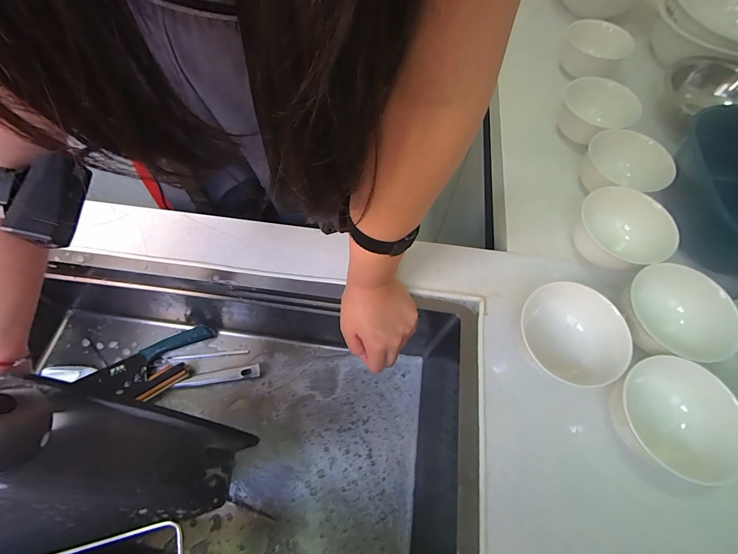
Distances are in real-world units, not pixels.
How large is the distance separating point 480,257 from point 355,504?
16.23 inches

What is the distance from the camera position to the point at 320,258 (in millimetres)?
439

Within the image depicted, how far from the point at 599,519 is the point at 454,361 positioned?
0.216 metres

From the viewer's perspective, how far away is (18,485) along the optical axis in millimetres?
229

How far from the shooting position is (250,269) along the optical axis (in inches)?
17.16

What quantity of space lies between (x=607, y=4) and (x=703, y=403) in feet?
2.230

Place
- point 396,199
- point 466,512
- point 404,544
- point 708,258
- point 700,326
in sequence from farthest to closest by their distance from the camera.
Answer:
point 404,544, point 708,258, point 700,326, point 466,512, point 396,199

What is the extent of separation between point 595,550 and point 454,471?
17.4cm

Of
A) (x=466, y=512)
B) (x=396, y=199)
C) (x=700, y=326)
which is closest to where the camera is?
(x=396, y=199)

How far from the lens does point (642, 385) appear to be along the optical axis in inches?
14.64

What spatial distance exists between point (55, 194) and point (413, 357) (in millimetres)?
512

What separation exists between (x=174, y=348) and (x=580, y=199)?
0.712m

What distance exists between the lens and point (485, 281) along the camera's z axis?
0.432 m

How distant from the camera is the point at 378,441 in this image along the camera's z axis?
536 mm

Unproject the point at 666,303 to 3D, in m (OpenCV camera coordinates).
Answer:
(0.354, 0.032, 0.392)

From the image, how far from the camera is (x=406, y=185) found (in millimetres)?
222

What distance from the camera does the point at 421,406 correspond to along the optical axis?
547 millimetres

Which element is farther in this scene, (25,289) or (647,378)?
(647,378)

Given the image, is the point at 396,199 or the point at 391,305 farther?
the point at 391,305

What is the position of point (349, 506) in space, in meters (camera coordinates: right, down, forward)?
(-0.030, 0.347, 0.497)

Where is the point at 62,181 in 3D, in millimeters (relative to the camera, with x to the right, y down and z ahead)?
(-226, -71, 243)

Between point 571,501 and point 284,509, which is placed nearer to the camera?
point 571,501

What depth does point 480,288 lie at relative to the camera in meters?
0.428
